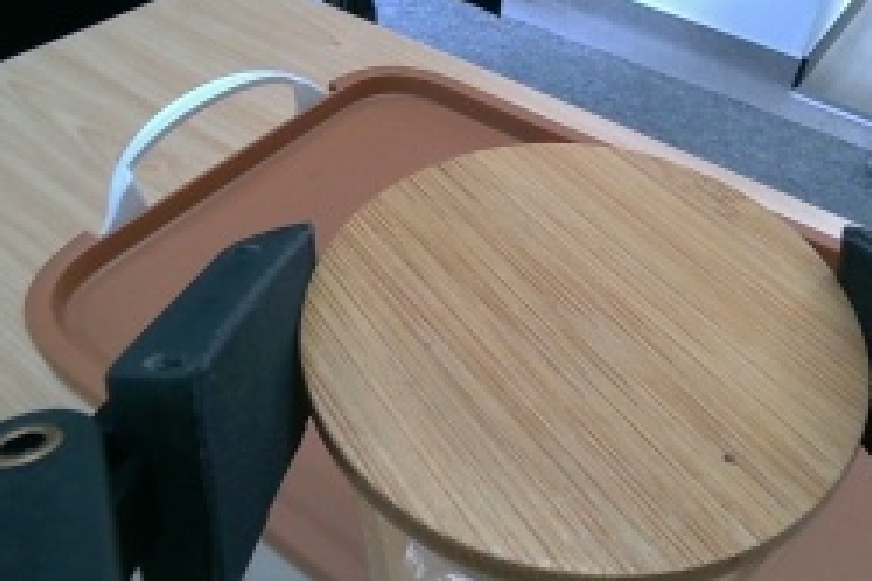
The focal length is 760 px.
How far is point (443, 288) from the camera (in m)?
0.081
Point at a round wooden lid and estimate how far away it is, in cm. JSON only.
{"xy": [586, 362], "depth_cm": 7.4}
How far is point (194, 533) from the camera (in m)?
0.067
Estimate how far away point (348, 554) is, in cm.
16.7
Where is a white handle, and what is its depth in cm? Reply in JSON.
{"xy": [124, 201], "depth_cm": 23.8}
